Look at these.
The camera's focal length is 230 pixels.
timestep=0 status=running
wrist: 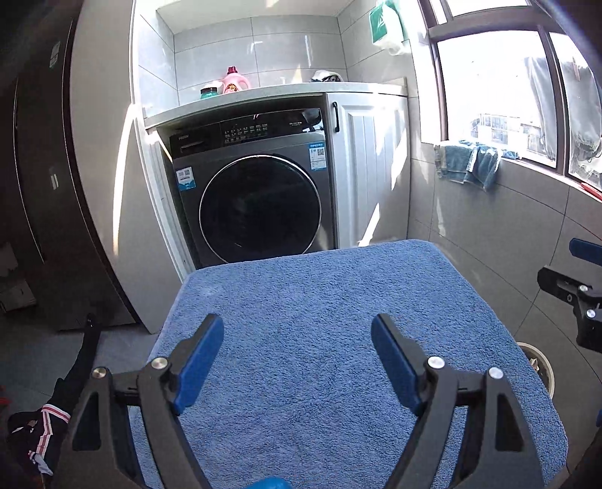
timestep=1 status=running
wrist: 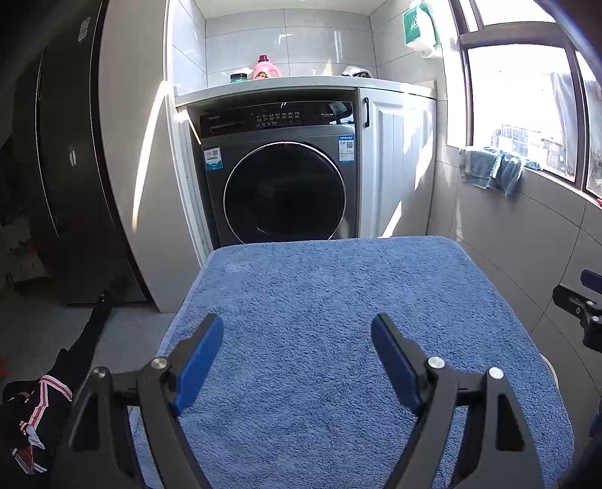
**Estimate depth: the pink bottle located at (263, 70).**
Around 102.1 centimeters.

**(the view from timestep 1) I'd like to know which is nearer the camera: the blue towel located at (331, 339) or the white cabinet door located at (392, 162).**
The blue towel.

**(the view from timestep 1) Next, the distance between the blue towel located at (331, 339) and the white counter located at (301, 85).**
Around 84.1 centimeters.

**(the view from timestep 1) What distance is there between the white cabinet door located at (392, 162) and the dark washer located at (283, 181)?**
Around 48.6 centimeters.

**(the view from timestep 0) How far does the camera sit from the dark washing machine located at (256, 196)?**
Around 83.3 centimeters.

